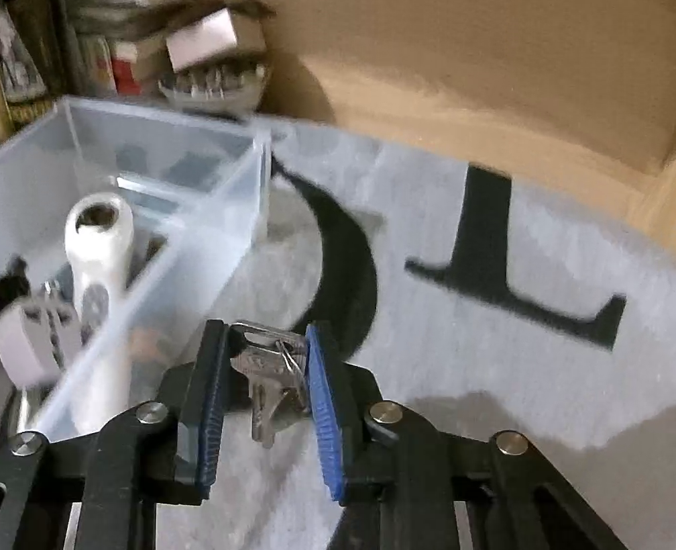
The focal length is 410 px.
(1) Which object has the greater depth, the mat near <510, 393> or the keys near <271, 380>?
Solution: The mat
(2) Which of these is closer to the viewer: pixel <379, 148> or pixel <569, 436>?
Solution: Pixel <569, 436>
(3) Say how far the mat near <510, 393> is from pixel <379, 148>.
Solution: Around 233 mm
